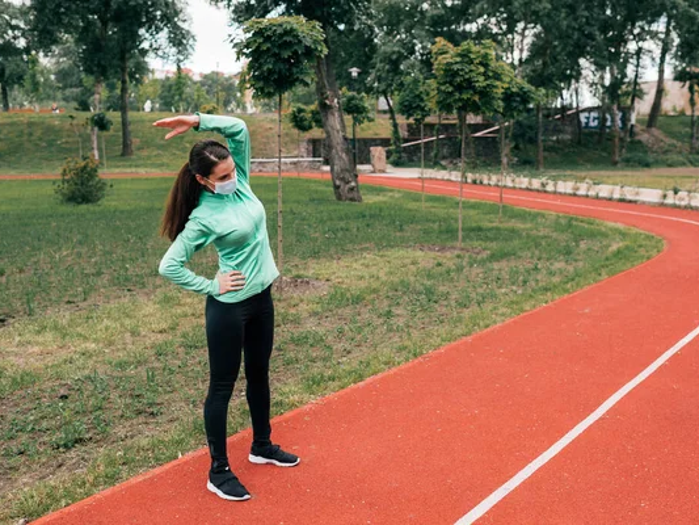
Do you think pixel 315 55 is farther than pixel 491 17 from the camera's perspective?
No

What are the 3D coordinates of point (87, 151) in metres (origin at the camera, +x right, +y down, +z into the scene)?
(-18.73, -7.92, 48.02)

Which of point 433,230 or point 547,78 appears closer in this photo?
point 433,230

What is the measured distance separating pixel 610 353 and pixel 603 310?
1.90m

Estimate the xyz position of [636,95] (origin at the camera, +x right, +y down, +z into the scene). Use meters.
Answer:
(18.24, -10.62, 42.60)

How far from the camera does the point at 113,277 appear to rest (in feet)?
35.7

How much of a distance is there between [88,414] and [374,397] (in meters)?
2.34

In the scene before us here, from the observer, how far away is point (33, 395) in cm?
588

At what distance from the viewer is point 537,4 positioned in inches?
1384

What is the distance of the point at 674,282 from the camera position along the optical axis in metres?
10.3

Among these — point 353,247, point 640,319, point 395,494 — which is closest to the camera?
point 395,494

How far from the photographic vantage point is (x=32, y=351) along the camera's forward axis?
7.16 m

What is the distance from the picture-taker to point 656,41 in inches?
1601

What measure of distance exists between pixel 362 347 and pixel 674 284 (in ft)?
18.6

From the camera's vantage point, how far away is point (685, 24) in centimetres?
3710

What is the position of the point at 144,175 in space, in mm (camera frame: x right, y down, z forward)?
(-11376, -4849, 37377)

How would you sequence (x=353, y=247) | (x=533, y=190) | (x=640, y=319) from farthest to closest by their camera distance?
(x=533, y=190), (x=353, y=247), (x=640, y=319)

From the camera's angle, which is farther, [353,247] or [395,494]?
[353,247]

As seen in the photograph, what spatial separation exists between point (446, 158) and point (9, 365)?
42.7m

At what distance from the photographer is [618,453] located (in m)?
4.58

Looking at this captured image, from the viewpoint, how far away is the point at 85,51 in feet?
150

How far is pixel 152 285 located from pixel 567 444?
7314mm

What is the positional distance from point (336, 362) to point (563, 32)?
3582cm
